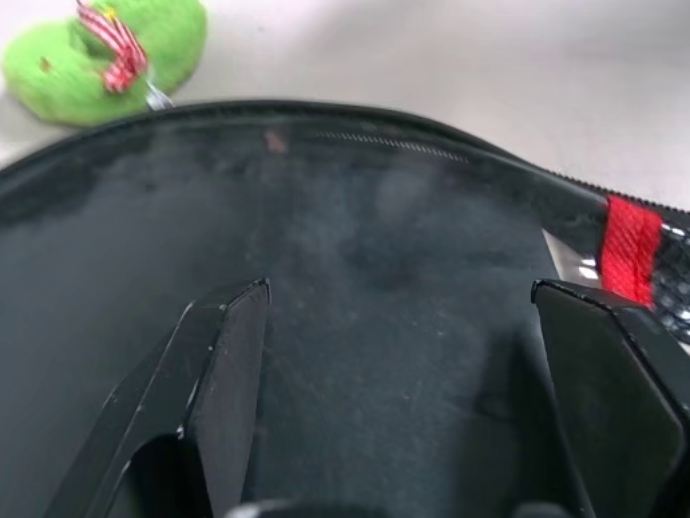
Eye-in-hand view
how far away is the surface at (589, 367) from the camera in this shot
Tell me briefly.
Answer:
81 mm, roughly.
How far away does the surface at (162, 2) sit from the point where this was shot? Tell me briefly.
Answer:
Somewhere near 179 mm.
i need the depth for the surface at (468, 50)
Tell me briefly.
Answer:
Somewhere near 181 mm.
What distance separates the surface at (399, 138) from the surface at (611, 327)? Answer in a sentence.
Answer:
I'd say 76 mm.
What's the distance to the surface at (254, 288) from the camera position? Tell me briefly.
Answer:
Maybe 101 mm.
Say which is more distant from the camera: the surface at (330, 469) or the surface at (611, 327). Answer in a sentence.
Answer:
I'd go with the surface at (330, 469).
